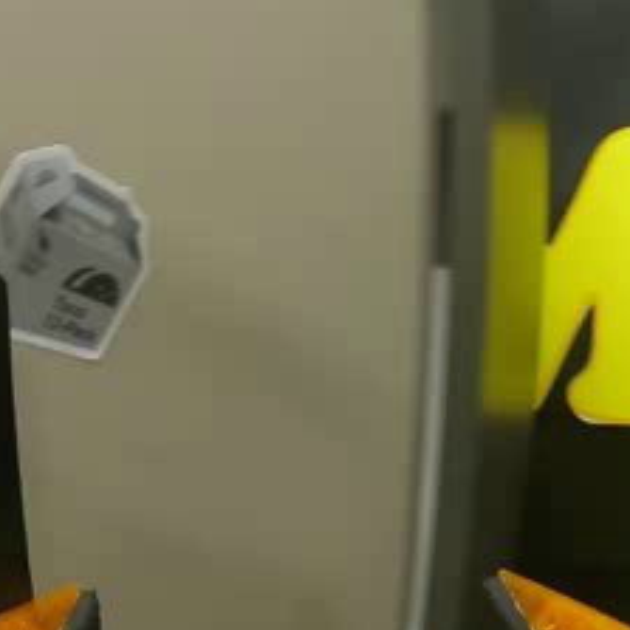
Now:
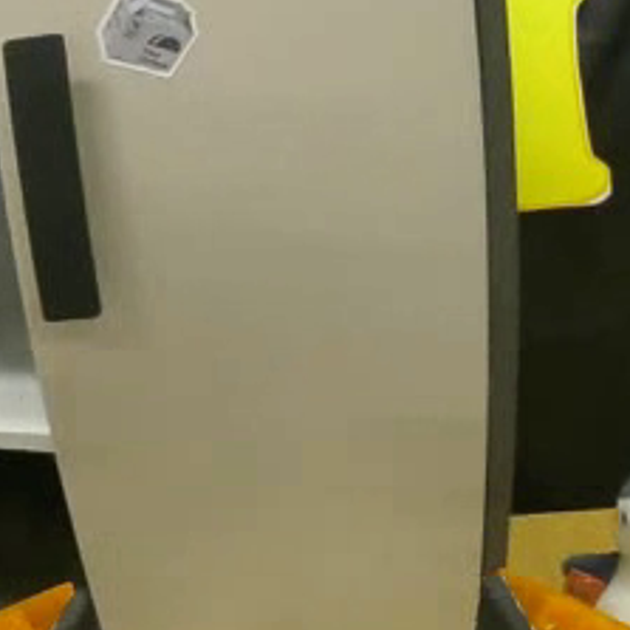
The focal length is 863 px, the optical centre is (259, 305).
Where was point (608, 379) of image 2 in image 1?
out of view
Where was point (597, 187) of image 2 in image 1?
out of view
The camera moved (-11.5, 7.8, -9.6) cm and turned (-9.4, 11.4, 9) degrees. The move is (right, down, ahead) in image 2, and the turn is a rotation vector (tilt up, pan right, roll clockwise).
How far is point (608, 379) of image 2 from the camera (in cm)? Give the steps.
Match in image 1: out of view, so can't triangulate
Depth by eye ≈ 99.6 cm
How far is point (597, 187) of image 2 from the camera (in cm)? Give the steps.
Match in image 1: out of view, so can't triangulate
Depth by eye ≈ 92.4 cm
